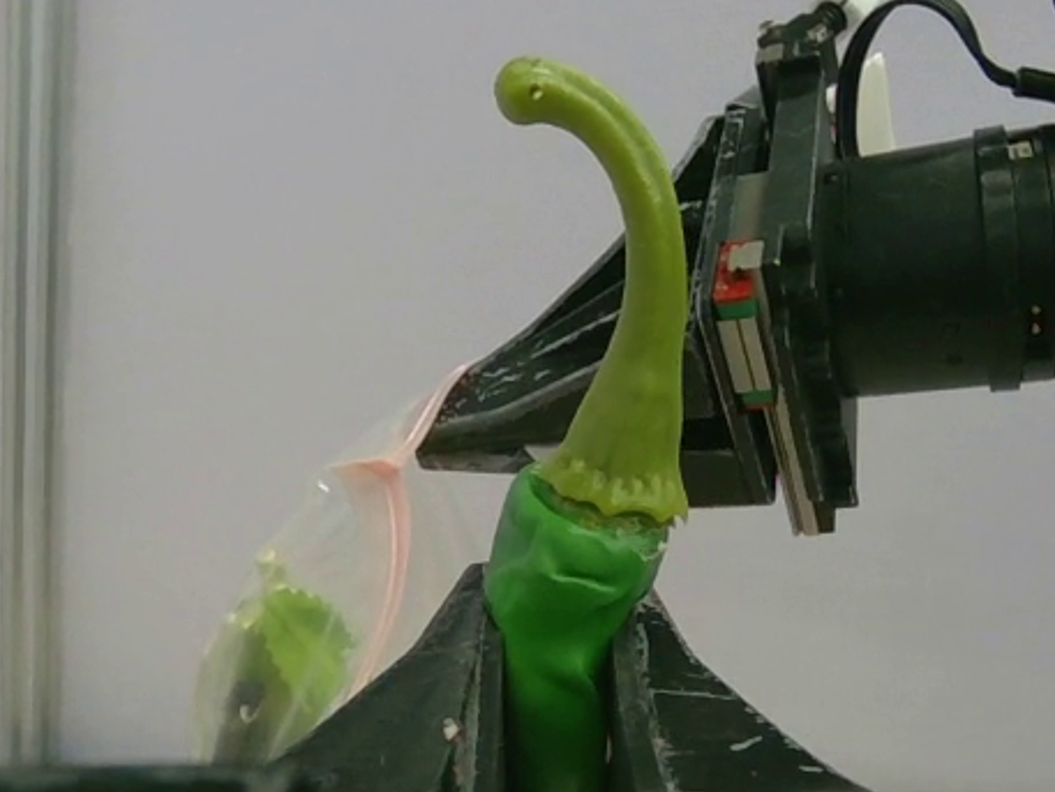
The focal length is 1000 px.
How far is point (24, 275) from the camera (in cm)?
73.2
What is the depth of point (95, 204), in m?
0.731
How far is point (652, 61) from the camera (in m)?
0.614
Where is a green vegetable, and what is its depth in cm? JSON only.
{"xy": [599, 502], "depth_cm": 11.1}
